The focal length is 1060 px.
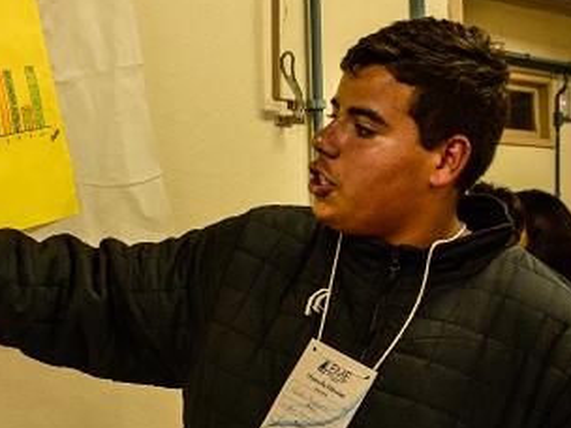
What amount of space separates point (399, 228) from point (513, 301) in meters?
0.15

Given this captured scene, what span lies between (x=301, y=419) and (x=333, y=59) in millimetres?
895

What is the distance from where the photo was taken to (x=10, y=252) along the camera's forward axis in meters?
1.20

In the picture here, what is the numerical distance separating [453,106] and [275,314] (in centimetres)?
32

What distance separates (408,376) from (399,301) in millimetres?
88

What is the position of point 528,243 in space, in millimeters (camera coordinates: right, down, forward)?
(478, 58, 2196)

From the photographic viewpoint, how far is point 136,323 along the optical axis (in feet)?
4.26

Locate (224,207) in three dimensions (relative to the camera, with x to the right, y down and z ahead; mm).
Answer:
(-99, -11, 1709)

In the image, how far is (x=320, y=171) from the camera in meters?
1.25

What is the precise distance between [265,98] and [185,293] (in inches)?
21.4

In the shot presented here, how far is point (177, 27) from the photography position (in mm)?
1616

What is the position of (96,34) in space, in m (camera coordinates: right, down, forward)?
(-0.26, -0.24, 1.42)

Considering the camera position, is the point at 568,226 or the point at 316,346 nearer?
the point at 316,346

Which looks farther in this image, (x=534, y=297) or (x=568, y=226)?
(x=568, y=226)

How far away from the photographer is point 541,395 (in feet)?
3.86

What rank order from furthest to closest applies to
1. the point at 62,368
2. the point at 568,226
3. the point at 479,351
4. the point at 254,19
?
the point at 568,226 → the point at 254,19 → the point at 62,368 → the point at 479,351

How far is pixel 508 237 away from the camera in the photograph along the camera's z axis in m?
1.27

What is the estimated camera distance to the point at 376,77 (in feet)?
4.10

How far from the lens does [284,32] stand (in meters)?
1.80

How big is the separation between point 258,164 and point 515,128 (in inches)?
50.8

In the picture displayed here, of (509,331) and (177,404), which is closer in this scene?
(509,331)

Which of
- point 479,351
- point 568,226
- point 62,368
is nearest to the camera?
point 479,351

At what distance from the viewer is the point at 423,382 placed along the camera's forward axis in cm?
118
